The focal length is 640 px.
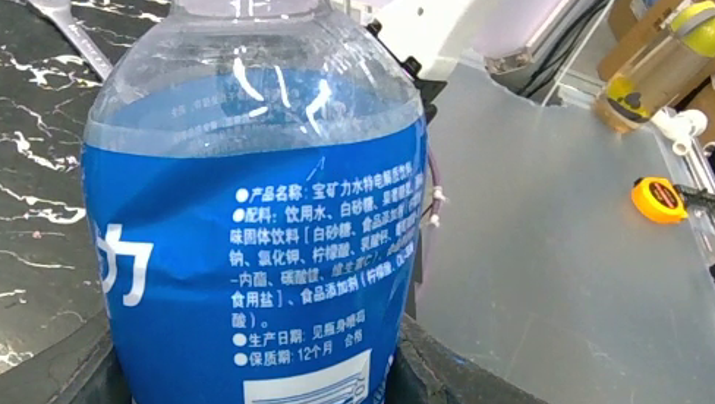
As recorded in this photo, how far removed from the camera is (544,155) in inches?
31.37

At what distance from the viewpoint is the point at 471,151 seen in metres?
0.738

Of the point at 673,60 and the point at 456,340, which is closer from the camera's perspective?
the point at 456,340

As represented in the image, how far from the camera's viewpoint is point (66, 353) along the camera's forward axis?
95 mm

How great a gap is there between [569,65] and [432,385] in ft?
2.687

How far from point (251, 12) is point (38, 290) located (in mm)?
397

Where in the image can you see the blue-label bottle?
(252, 236)

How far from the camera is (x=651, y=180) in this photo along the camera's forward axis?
82.1cm

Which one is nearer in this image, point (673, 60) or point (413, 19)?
point (413, 19)

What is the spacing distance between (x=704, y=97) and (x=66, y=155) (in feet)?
8.795

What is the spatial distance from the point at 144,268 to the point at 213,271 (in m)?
0.011

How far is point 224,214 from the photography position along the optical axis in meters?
0.083

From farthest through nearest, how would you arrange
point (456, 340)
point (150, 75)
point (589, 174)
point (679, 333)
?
point (589, 174), point (679, 333), point (456, 340), point (150, 75)

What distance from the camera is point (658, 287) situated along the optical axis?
0.732m

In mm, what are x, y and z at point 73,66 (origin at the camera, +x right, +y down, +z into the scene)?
(-263, -126, 561)

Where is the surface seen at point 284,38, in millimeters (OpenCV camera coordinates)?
(-11, -23, 90)

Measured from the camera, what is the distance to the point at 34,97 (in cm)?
51.9

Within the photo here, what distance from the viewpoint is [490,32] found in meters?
0.856
